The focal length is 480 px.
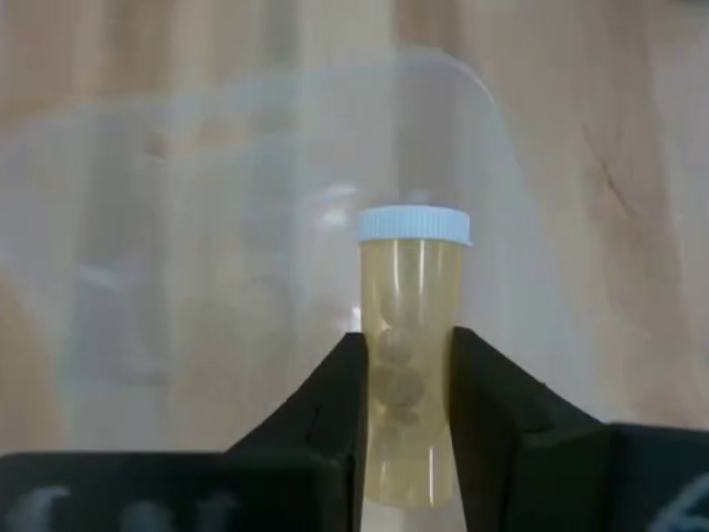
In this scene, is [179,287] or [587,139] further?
[587,139]

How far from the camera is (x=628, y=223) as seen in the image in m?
0.226

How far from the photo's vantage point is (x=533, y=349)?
207 mm

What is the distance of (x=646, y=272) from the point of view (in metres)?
0.222

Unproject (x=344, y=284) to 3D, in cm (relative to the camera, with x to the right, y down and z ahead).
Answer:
(-0.4, 0.8, 20.2)

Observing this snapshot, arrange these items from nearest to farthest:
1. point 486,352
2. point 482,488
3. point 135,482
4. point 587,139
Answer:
point 135,482 → point 482,488 → point 486,352 → point 587,139

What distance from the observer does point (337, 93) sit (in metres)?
0.220

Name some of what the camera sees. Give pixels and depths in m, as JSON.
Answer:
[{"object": "held bottle", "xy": [411, 355], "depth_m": 0.096}]

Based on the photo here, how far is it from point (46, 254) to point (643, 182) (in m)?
0.268

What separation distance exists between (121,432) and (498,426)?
0.163 m

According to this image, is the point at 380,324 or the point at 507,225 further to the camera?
the point at 507,225

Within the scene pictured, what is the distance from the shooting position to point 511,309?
21.0 centimetres

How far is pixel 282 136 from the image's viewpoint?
0.212 meters

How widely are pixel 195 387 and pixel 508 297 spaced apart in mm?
136

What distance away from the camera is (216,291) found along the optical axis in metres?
0.194

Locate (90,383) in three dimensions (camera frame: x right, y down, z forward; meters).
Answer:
(-0.102, 0.046, 0.181)

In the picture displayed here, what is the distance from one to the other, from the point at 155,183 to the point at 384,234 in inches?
5.49

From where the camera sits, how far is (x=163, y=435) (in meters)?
0.180
